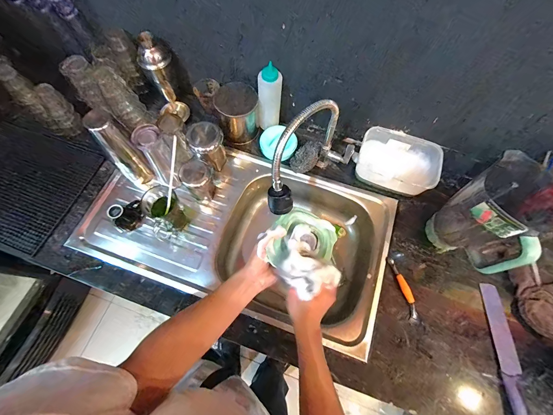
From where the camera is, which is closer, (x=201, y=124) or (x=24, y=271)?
(x=201, y=124)

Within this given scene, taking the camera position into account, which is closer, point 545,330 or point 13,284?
point 545,330

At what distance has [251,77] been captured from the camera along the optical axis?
0.690 meters

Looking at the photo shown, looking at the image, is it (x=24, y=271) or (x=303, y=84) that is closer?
(x=303, y=84)

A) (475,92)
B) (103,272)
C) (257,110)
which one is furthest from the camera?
(257,110)

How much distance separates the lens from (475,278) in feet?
2.094

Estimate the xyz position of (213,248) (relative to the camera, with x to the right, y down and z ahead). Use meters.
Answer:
(-0.155, 0.101, 0.650)

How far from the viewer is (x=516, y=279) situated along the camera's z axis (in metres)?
0.631

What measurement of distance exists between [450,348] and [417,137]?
0.501 metres

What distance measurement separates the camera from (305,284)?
0.463m

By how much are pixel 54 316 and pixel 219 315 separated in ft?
3.906

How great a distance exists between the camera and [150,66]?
0.685m

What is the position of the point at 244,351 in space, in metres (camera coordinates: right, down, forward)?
(-0.164, 0.729, 1.339)

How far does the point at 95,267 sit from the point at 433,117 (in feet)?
2.846

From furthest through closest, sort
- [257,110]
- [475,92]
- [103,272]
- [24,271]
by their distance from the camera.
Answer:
[24,271]
[257,110]
[103,272]
[475,92]

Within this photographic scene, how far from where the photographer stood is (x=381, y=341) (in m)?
0.580

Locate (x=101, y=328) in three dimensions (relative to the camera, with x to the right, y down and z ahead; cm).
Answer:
(-90.7, 62.8, 136.8)

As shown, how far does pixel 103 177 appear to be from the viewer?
718 mm

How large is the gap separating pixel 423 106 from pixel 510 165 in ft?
0.695

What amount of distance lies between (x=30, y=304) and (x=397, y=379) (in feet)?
4.453

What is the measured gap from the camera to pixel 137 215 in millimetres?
663

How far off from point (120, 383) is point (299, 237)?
1.127 feet

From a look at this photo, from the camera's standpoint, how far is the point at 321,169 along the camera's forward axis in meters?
0.764
